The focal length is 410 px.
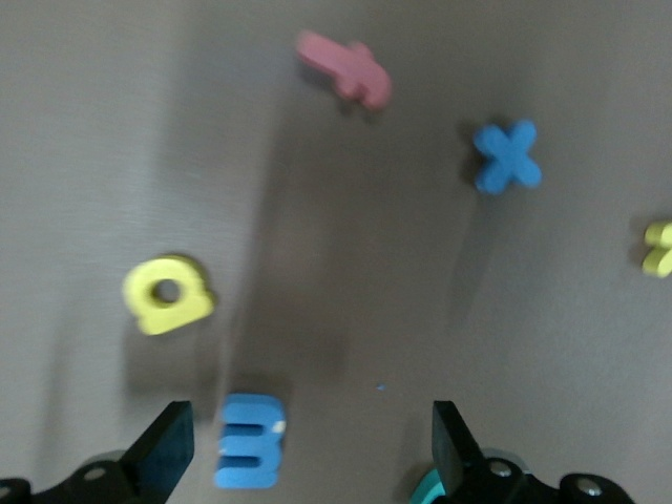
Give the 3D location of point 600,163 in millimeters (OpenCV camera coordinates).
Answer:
(109, -39, 168)

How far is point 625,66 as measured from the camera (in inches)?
6.41

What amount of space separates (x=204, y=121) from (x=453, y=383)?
14.3 cm

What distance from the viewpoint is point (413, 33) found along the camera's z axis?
14.6cm

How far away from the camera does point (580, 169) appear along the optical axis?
167 mm

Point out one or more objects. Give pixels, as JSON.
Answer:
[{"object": "yellow letter", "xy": [659, 248]}]

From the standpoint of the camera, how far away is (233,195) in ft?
0.474

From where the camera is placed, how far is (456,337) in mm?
170

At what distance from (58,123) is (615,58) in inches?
8.16

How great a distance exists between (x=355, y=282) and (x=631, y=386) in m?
0.145

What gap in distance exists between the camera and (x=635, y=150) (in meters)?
0.170

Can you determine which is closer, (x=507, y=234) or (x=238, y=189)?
(x=238, y=189)

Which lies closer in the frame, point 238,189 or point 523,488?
point 523,488

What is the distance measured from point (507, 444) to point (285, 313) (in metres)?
0.120

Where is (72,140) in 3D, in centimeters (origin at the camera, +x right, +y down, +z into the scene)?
(-8.7, -3.8, 13.2)

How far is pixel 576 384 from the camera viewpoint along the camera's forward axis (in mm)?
185

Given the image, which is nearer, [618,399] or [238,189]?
[238,189]

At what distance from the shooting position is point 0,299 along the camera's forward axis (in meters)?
0.137
